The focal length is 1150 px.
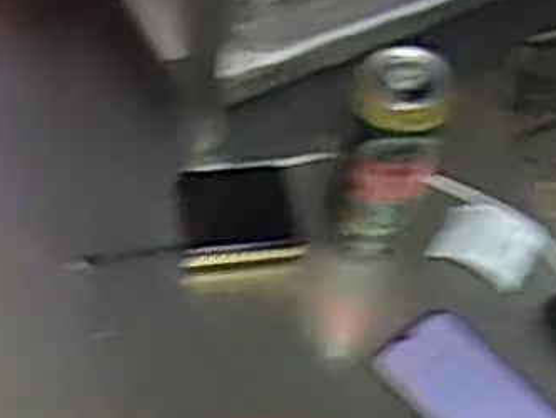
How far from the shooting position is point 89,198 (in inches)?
42.69

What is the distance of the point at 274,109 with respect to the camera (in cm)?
97.3

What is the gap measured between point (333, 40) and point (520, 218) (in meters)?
0.199

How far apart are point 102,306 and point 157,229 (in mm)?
278

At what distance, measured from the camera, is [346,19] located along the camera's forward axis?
899 millimetres

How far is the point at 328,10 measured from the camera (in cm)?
88.8

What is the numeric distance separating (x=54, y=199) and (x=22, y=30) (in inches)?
6.37

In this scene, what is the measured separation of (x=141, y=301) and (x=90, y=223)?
11.74 inches

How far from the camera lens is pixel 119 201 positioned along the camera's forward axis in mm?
1080

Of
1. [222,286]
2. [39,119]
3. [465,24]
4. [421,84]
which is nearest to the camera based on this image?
[421,84]

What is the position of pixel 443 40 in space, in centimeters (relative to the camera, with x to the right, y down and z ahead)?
(13.9, -14.2, 98.6)

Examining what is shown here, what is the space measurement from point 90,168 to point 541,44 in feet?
1.382

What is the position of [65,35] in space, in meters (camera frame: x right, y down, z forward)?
(-0.194, -0.158, 1.041)

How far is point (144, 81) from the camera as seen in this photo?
3.382 feet

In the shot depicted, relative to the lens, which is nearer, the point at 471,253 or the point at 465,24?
the point at 471,253

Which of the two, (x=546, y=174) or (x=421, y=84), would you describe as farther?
(x=546, y=174)

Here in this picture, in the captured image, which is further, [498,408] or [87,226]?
[87,226]

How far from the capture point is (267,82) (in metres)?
0.943

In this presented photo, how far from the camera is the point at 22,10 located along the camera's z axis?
1.046 meters

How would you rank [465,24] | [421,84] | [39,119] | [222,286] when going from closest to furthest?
[421,84]
[222,286]
[465,24]
[39,119]

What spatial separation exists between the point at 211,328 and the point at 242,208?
0.390 feet

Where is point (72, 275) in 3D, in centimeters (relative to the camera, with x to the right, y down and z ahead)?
(-14.6, 4.7, 81.0)

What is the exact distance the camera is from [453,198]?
2.986 ft
